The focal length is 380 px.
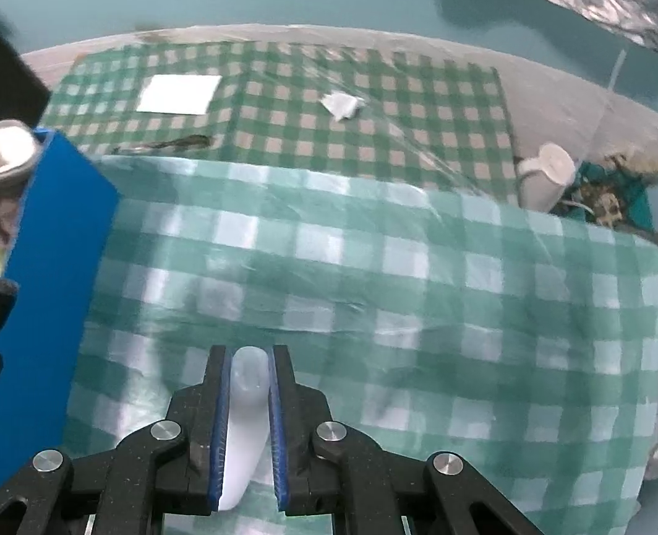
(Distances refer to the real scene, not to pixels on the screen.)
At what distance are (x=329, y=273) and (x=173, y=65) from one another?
79.6 cm

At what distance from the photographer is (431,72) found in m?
0.764

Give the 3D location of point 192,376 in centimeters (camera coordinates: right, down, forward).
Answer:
(-10.2, 8.4, 27.0)

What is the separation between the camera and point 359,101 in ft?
2.402

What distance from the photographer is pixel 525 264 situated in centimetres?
29.8

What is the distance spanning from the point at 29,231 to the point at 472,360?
1.098ft

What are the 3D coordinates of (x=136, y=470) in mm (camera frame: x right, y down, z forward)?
(-34, 38, 57)

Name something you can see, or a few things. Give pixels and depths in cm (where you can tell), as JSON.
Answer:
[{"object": "checked desk", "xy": [449, 295], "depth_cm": 29.1}, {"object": "white strip", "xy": [243, 412]}, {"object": "green checked tablecloth", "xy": [419, 295], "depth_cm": 29.1}]

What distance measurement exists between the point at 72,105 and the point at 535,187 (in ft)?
4.054

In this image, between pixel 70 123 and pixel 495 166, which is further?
pixel 70 123

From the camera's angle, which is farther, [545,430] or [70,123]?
[70,123]

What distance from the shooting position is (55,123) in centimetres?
75.2

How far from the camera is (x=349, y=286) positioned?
0.961 feet

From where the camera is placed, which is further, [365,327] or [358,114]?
[358,114]

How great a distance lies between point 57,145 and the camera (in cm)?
21.2

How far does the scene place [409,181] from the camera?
2.283 feet

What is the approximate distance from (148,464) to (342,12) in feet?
2.895

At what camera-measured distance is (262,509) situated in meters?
0.241
